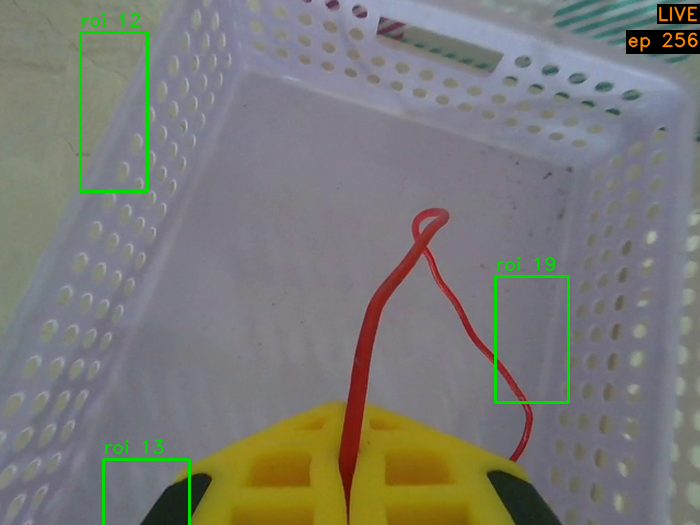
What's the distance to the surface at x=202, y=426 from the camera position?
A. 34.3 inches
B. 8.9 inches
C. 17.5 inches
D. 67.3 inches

B

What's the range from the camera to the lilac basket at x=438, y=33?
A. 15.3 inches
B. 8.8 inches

B

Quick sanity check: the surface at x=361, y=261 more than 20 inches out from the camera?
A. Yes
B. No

B

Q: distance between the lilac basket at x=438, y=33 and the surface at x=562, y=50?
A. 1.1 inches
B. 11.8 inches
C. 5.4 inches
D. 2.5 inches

D

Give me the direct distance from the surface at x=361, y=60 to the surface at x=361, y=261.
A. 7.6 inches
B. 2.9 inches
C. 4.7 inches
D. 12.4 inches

C

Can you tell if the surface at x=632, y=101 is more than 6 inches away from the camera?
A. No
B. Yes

B

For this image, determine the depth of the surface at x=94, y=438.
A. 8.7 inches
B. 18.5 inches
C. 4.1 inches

A

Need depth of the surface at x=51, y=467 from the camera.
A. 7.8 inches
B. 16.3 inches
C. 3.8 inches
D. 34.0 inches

A

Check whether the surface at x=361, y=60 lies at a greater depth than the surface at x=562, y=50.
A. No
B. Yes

B

